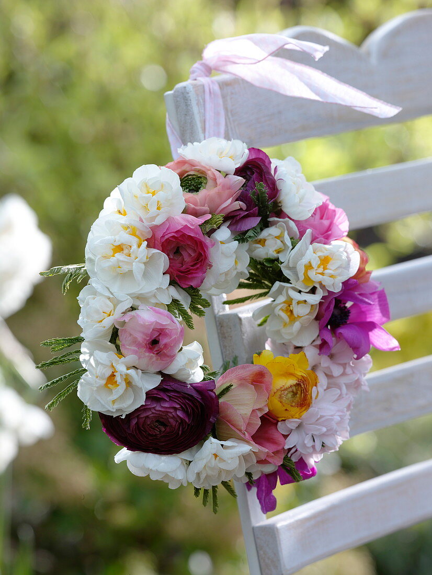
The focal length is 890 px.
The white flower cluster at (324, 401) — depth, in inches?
21.6 inches
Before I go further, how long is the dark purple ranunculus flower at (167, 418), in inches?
2.5 inches
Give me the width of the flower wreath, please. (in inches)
7.9 inches
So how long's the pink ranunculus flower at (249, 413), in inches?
2.3 inches
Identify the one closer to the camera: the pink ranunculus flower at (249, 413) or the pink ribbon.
the pink ranunculus flower
